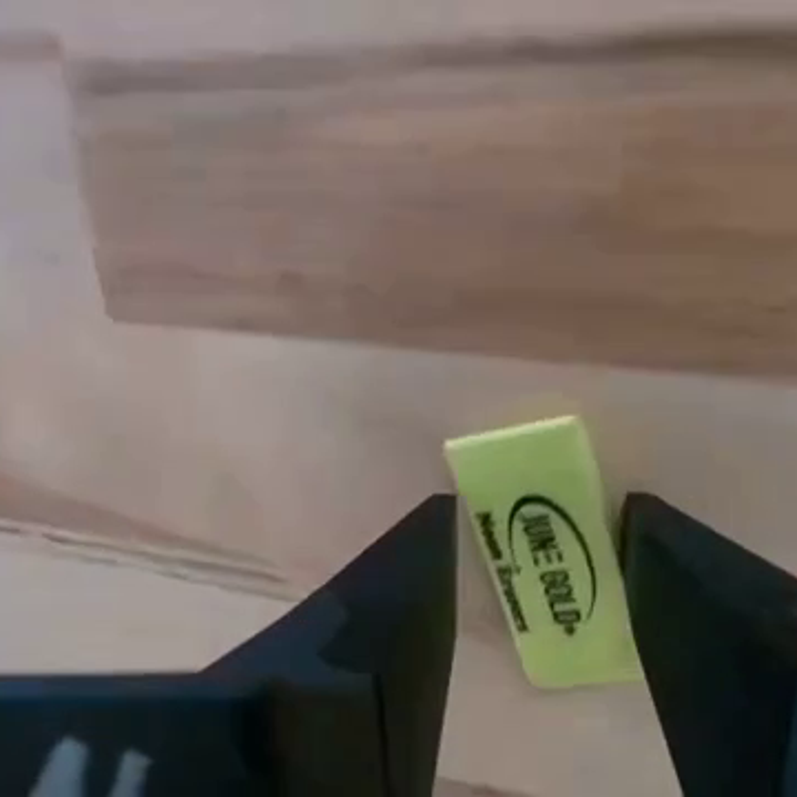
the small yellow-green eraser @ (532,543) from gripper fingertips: 0.2 inches.
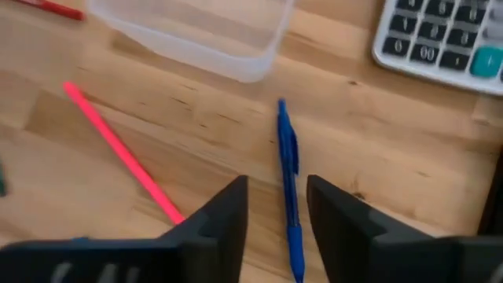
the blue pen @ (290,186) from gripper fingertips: 3.5 inches.
